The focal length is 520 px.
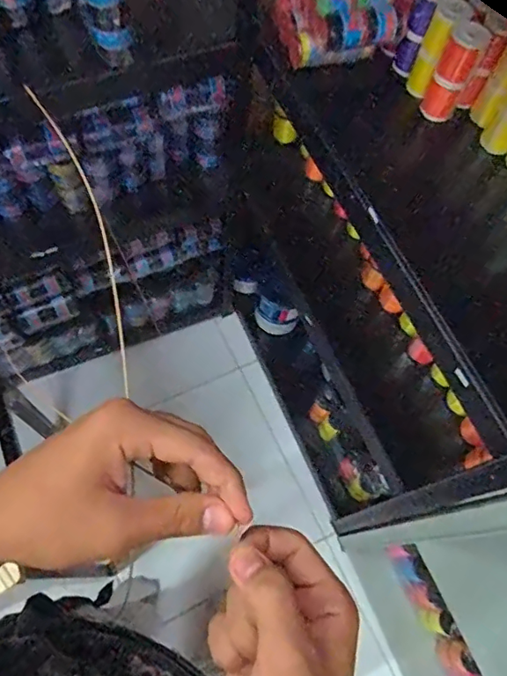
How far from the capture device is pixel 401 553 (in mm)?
1193

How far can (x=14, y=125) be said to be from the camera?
0.786m

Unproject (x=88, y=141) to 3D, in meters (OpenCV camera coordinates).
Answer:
(-0.283, -0.336, 0.873)

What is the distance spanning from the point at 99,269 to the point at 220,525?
3.157 ft

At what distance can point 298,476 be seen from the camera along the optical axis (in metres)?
1.418

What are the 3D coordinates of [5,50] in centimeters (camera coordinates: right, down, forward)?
(-35.2, -40.8, 71.9)

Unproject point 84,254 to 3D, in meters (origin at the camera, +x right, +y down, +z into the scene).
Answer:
(-0.361, -0.178, 1.094)

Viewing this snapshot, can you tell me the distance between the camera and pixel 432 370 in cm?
89.3

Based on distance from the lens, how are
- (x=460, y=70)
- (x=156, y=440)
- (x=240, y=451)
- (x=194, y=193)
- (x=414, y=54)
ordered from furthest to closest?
(x=240, y=451), (x=194, y=193), (x=414, y=54), (x=460, y=70), (x=156, y=440)

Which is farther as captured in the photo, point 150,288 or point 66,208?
point 150,288

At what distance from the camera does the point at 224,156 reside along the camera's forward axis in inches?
42.02

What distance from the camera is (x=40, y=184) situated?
0.914 metres

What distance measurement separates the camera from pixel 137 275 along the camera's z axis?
120.5 centimetres

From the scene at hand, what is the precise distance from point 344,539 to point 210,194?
89.3 cm

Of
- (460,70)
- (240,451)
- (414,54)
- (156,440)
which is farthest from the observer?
(240,451)

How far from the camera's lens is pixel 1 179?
2.843ft

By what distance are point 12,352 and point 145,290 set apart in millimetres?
356

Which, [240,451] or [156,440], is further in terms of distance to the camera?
[240,451]

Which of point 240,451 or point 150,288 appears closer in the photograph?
point 150,288

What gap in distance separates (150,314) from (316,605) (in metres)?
1.185

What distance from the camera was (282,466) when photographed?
1455mm

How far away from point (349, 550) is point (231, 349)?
61.3cm

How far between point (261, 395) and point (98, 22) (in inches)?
41.20
